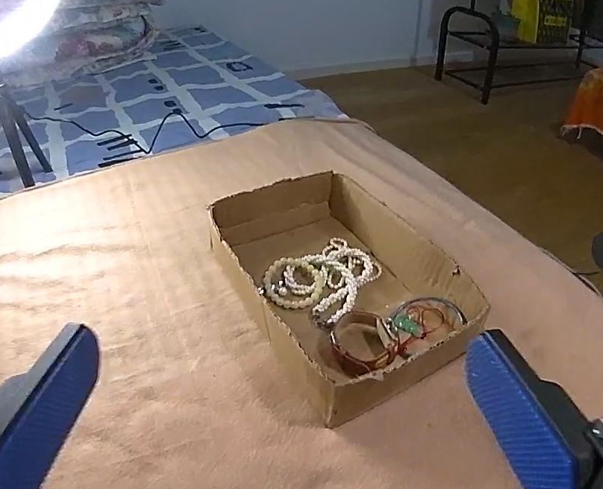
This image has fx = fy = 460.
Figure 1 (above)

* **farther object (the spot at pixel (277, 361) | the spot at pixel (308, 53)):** the spot at pixel (308, 53)
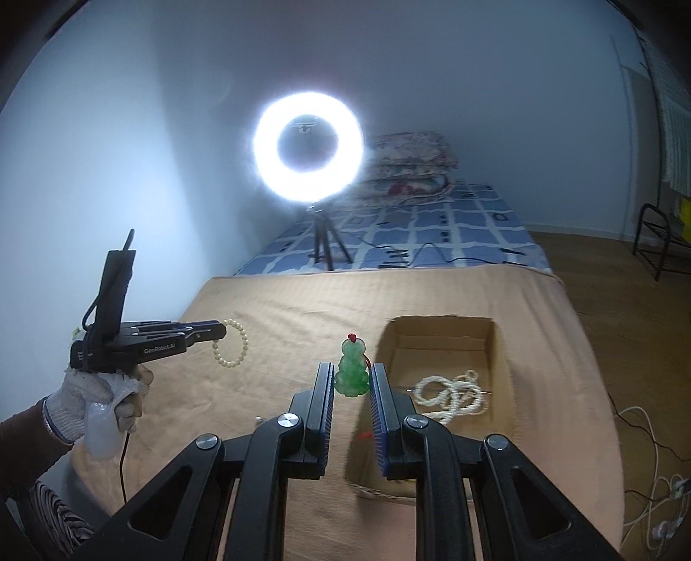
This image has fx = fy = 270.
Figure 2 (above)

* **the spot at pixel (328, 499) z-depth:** 251mm
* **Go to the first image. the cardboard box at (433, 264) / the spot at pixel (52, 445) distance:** 399mm
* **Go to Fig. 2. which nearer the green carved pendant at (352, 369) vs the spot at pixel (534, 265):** the green carved pendant at (352, 369)
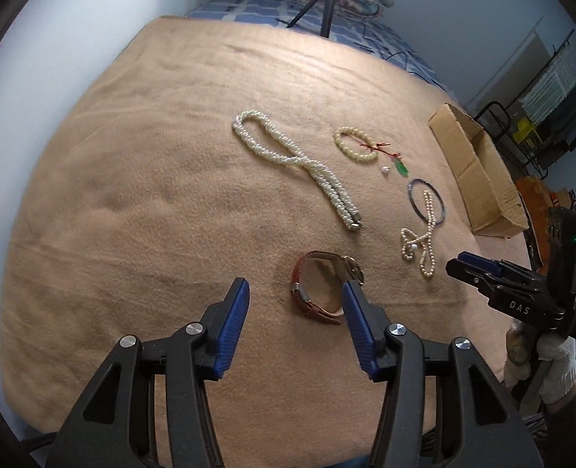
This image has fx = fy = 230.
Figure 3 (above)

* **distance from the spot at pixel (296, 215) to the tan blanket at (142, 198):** 144mm
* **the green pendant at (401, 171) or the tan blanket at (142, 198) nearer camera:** the tan blanket
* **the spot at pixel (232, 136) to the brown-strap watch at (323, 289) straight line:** 179mm
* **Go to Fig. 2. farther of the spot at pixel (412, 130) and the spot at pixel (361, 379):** the spot at pixel (412, 130)
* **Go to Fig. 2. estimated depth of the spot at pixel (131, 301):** 531mm
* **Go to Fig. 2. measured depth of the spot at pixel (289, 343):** 504mm
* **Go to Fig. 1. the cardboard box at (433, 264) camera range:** 440mm
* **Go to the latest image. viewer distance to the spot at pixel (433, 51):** 1115mm
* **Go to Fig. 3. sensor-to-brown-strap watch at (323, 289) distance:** 193mm
